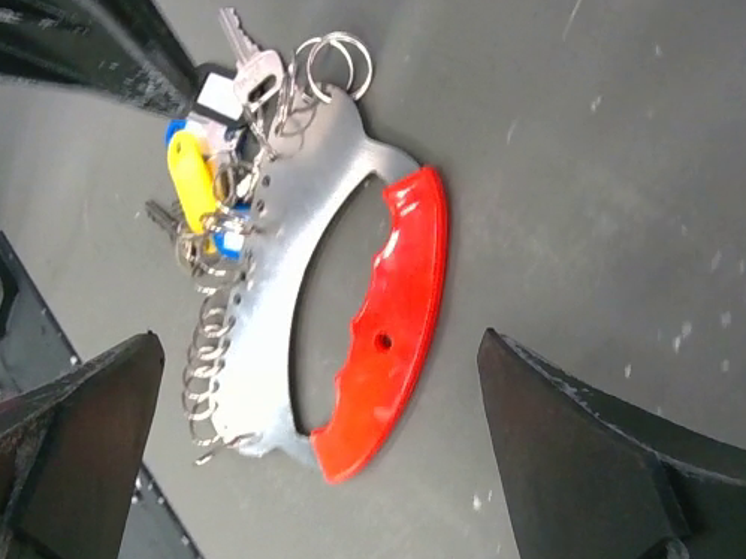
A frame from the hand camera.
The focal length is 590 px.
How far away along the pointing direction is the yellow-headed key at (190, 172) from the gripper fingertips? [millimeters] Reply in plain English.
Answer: The axial distance from the jaws to the yellow-headed key at (190, 172) is 112 mm.
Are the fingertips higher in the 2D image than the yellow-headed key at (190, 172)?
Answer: No.
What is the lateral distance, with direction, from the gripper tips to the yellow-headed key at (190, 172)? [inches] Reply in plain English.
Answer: In the left-right direction, the yellow-headed key at (190, 172) is displaced from the claw by 2.3 in left.
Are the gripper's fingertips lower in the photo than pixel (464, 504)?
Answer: No.
